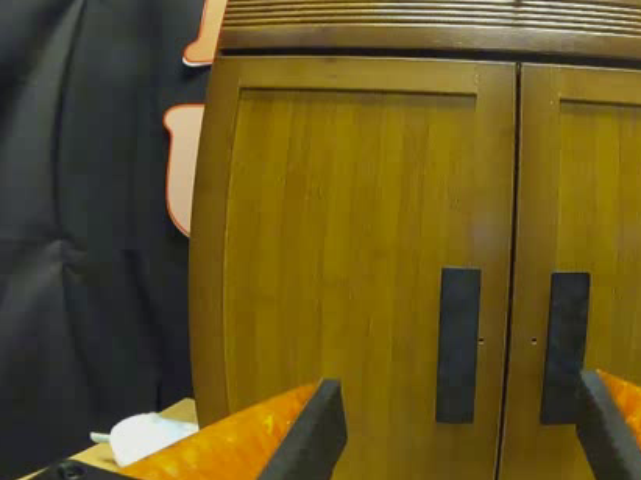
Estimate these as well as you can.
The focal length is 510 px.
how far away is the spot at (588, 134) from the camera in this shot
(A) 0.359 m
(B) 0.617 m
A
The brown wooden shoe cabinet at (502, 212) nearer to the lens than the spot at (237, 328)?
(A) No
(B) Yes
B
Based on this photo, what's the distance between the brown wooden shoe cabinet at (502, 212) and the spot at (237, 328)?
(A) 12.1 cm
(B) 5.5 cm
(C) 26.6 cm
C
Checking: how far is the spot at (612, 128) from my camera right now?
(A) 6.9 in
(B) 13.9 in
B
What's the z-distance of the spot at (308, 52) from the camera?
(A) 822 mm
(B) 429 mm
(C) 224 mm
B
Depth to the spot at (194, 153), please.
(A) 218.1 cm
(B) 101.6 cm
B
